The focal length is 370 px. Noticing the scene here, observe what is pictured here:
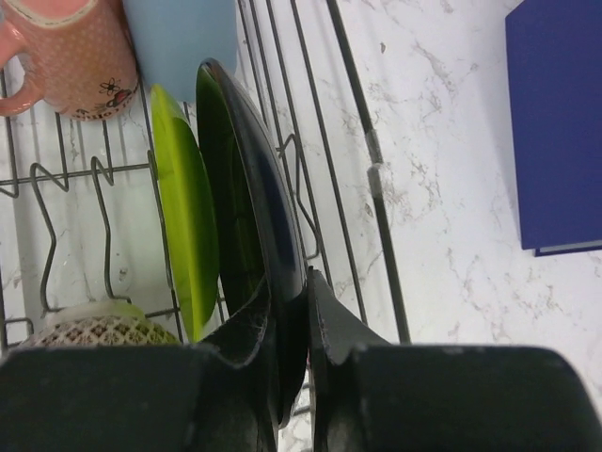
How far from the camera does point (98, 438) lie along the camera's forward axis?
0.096 ft

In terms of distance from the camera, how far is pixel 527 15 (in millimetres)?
397

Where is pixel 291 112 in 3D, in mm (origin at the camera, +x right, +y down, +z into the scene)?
(-7, -104, 336)

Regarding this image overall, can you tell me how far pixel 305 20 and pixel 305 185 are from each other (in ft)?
0.55

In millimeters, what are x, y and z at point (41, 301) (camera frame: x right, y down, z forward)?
(-184, 53, 259)

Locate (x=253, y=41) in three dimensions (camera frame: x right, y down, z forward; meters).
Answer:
(-0.042, -0.171, 0.339)

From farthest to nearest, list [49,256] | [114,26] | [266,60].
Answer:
[266,60], [49,256], [114,26]

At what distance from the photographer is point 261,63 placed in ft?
1.11

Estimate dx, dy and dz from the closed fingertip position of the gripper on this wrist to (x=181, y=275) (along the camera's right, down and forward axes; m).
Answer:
(-0.066, 0.007, 0.062)

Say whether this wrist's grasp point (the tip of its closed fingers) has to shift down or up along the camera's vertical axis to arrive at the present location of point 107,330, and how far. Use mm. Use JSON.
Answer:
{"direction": "down", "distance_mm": 30}

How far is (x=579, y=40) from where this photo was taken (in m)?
0.34

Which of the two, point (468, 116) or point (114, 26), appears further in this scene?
point (468, 116)

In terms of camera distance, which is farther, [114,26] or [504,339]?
[504,339]

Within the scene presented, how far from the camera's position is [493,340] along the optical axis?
35.1cm

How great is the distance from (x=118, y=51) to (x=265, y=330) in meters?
0.23

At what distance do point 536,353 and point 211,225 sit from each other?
0.15 meters

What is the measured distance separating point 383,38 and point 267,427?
1.294 feet

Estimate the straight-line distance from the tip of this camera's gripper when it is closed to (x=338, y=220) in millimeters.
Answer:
187

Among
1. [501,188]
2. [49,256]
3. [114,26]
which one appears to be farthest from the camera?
[501,188]

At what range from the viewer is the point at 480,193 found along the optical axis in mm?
377

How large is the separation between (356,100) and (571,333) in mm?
325

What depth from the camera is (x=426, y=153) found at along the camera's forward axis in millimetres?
368

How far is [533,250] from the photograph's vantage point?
0.38 m

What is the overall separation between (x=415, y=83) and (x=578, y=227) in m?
0.20

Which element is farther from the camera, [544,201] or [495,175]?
[495,175]

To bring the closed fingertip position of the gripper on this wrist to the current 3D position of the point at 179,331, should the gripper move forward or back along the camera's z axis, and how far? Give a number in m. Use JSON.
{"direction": "forward", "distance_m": 0.128}

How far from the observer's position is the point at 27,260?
26.2 cm
